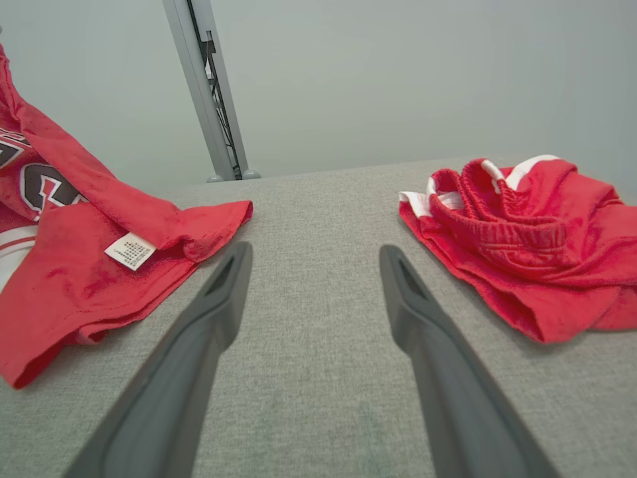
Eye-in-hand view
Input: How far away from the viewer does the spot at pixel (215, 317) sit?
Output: About 78 millimeters
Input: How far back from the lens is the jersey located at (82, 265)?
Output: About 212 millimeters
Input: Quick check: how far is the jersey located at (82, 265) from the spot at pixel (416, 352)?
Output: About 226 millimeters
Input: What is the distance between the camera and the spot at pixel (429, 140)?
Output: About 643 millimeters
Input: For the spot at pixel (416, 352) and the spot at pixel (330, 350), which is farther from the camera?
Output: The spot at pixel (330, 350)
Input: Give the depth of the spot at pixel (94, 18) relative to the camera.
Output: About 505 millimeters
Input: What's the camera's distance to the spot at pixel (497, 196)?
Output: About 228 millimeters
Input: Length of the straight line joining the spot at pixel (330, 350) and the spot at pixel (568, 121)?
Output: About 725 millimeters
